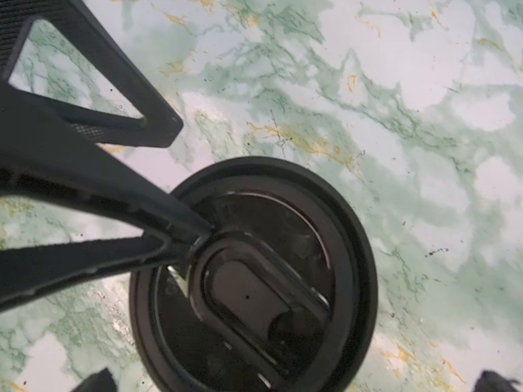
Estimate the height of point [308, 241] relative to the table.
Around 118 millimeters
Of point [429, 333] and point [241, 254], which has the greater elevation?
Point [241, 254]
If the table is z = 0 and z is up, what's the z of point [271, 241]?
Around 118 millimeters
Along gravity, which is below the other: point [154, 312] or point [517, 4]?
Point [517, 4]
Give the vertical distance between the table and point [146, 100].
Around 109 millimeters
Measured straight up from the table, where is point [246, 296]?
Around 120 millimeters
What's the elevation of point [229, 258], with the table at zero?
Around 120 millimeters
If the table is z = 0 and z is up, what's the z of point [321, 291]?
Around 118 millimeters
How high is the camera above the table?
Around 244 millimeters
